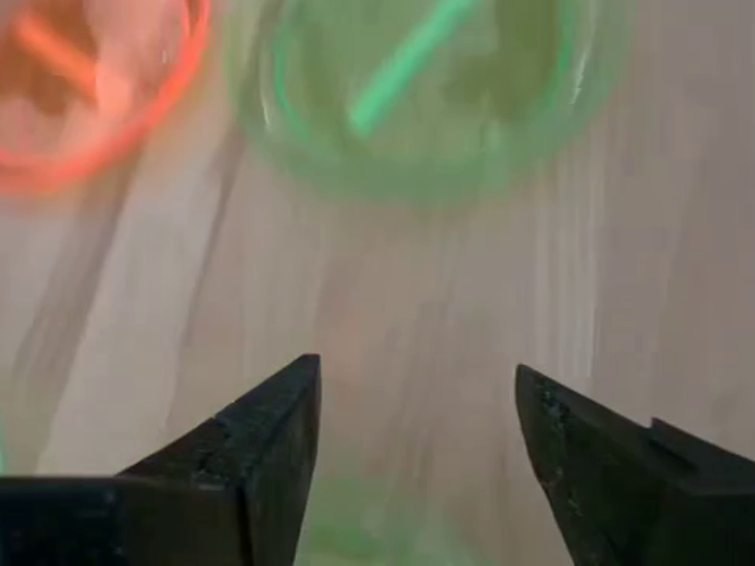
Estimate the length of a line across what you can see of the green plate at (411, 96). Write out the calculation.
True size ≈ 14.6 cm
Edge pixels: (236, 99), (603, 99)
Apparent size = 603 − 236 = 367 px
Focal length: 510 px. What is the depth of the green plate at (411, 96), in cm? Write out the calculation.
Distance from the camera = focal length × true size / apparent size = 510 × 14.6 / 367 = 20.3 cm
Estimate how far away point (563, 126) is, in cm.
18.2
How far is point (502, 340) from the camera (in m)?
0.166
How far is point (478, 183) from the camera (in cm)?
18.3
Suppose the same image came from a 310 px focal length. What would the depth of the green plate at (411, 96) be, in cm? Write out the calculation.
Distance from the camera = focal length × true size / apparent size = 310 × 14.6 / 367 = 12.3 cm
